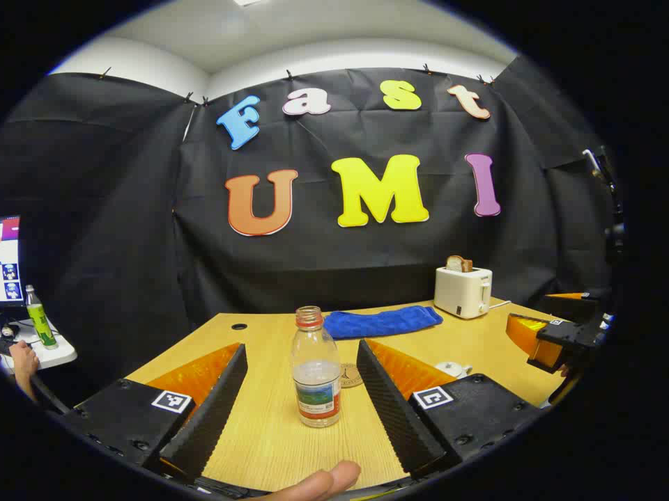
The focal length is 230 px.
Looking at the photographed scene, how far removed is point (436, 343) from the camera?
0.457m

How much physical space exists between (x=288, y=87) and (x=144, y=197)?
92.6cm

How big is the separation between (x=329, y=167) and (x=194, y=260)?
68.2 centimetres

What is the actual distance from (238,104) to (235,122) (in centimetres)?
16.0

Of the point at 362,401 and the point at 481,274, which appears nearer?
the point at 362,401

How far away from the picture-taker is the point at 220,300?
0.773 metres

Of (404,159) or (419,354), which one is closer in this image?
(419,354)

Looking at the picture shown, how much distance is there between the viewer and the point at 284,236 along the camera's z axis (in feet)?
2.501

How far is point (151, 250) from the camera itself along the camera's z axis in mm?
620

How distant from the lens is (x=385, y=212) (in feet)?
2.506

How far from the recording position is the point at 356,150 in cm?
78.3

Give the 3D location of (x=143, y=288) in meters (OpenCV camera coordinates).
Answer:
(-0.683, 0.158, 0.563)

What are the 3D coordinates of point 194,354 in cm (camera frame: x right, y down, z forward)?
(-32.4, 28.5, 39.0)

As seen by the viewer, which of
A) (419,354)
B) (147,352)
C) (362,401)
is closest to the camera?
(362,401)

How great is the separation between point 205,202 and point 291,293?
0.548 meters

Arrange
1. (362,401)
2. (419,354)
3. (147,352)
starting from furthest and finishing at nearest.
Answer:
(147,352)
(419,354)
(362,401)

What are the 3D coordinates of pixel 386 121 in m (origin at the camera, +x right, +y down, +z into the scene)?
(0.246, -0.629, 0.784)

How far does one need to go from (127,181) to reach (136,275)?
417 mm

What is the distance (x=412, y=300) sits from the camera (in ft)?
2.564

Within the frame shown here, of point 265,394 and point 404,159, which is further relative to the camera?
point 404,159

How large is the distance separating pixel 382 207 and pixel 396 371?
0.718 metres

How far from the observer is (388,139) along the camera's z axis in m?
0.784

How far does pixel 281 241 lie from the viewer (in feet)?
2.493
